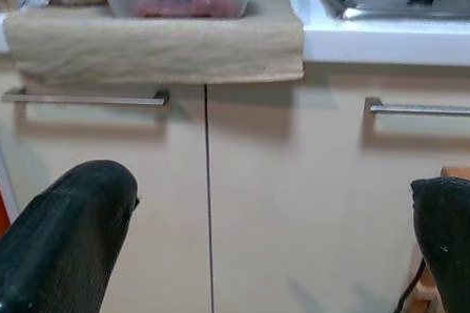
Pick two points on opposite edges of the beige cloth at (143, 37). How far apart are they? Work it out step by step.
Physical size: about 33.1 cm
Endpoints: (8, 44), (302, 30)
Size in pixels = sqrt((302 - 8)^2 + (44 - 30)^2) = 294 px
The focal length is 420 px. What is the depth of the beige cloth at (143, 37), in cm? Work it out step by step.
Depth = focal length * physical size / size in pixels = 420 * 33.1 / 294 = 47.3 cm
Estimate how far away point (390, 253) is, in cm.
59.0
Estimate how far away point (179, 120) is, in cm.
52.4
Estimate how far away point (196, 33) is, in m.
0.457
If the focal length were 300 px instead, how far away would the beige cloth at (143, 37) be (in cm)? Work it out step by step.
Depth = focal length * physical size / size in pixels = 300 * 33.1 / 294 = 33.8 cm
